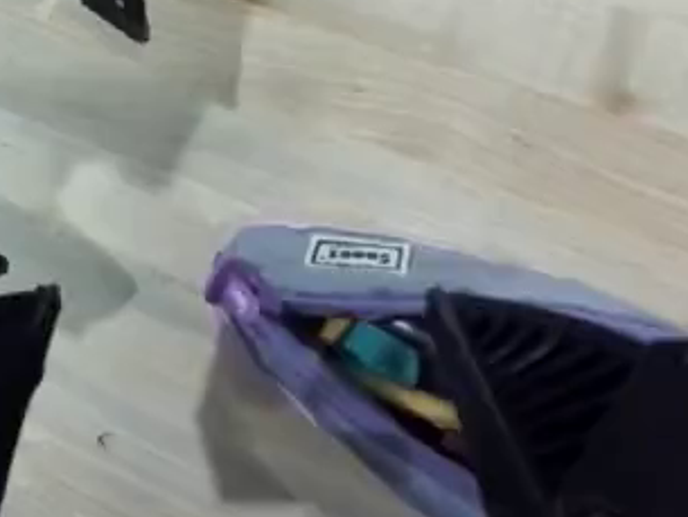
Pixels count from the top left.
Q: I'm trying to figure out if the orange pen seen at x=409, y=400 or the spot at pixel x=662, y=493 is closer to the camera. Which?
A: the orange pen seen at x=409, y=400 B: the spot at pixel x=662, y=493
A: B
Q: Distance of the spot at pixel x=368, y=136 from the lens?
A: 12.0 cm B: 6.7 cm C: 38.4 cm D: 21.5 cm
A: C
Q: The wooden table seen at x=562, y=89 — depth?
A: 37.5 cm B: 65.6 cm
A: A
